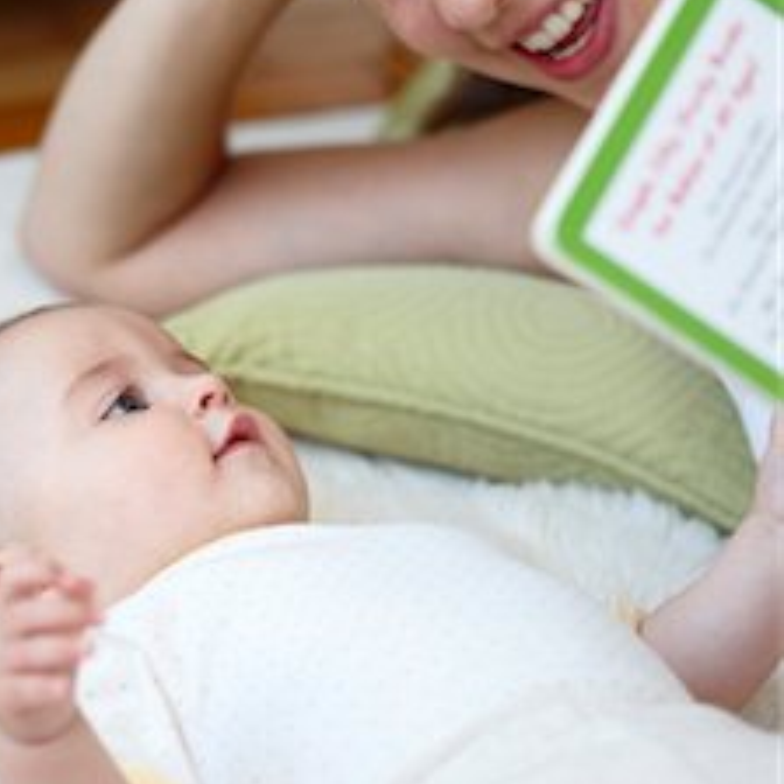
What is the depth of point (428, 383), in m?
1.701
